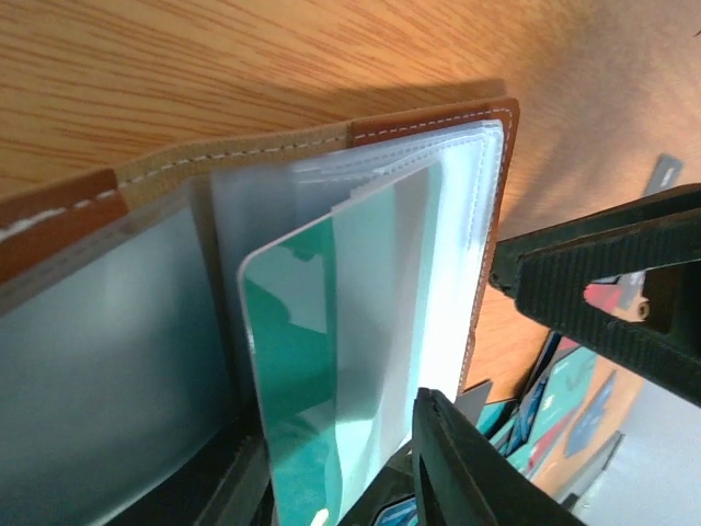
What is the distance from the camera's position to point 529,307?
0.347 ft

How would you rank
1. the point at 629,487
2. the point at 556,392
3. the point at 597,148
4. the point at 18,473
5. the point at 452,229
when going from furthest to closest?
the point at 629,487 → the point at 556,392 → the point at 597,148 → the point at 452,229 → the point at 18,473

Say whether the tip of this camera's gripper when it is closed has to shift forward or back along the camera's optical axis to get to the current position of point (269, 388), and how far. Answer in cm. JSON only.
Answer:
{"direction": "back", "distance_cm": 2.0}

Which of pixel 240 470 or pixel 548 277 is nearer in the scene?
pixel 240 470

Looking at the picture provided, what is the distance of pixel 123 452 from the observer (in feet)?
0.239

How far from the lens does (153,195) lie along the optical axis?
0.063 meters

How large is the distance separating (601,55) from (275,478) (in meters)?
0.159

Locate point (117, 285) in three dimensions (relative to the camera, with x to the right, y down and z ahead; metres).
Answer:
(-0.034, 0.004, 0.063)

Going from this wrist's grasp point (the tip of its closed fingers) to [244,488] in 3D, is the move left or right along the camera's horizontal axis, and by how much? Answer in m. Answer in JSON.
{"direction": "left", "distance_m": 0.017}

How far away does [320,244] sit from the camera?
76 millimetres

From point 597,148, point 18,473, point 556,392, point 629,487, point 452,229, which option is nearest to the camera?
point 18,473

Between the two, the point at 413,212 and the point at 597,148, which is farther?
the point at 597,148

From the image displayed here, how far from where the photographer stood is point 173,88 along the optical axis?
0.061 m

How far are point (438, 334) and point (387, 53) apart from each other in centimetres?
7.9

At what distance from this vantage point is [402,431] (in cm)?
13.3

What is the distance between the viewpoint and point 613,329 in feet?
0.328

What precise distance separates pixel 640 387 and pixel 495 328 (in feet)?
2.051

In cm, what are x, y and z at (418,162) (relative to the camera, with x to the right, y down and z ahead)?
(1.6, -2.1, 9.4)

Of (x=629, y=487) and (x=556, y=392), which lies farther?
(x=629, y=487)

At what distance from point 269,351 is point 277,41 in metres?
0.051

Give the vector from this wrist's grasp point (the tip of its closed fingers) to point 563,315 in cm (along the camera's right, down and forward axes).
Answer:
(5.2, -2.0, 0.8)

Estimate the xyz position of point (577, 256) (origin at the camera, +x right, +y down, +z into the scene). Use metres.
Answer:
(0.054, -0.001, 0.101)

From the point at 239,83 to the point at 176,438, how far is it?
2.53 inches

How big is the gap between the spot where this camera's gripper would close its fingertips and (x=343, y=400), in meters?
0.003

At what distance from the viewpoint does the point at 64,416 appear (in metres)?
0.064

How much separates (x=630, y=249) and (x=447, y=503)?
69 millimetres

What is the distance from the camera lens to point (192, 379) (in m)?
0.078
